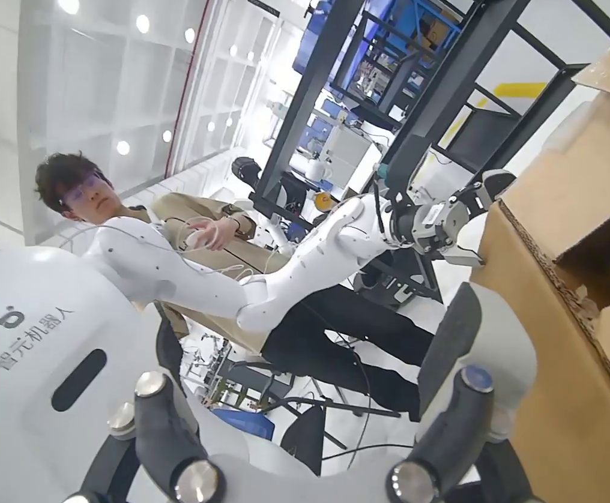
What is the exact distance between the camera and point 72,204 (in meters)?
0.920

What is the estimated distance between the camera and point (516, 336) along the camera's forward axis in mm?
77

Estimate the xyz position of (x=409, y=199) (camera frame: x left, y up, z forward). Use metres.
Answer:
(-0.151, 0.073, 0.425)

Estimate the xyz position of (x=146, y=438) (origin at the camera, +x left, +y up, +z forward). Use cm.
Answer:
(3.6, -4.2, 6.4)

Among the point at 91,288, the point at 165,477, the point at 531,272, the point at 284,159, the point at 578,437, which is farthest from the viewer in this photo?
the point at 284,159

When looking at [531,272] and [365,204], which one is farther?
[365,204]

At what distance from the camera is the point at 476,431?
6.1 centimetres

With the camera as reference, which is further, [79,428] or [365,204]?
[365,204]

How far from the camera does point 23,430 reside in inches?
8.64

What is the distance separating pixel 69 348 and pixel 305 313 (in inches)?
29.01

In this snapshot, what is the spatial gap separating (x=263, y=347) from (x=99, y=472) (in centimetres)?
89.6

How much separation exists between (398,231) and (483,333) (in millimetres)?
377

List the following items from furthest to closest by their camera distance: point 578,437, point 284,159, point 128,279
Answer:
point 284,159, point 128,279, point 578,437

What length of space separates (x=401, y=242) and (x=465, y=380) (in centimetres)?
39.2

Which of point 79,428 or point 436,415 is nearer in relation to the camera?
point 436,415

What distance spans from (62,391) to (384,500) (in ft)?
1.025

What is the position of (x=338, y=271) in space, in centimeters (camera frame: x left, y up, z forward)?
(-6.3, -4.4, 57.2)

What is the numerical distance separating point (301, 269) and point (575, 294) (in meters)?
0.441

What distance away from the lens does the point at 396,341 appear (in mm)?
1068

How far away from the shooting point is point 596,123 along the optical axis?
0.220 m

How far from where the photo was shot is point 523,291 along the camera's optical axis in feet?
0.766

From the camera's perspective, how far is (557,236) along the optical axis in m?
0.222

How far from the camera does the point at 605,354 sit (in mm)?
151
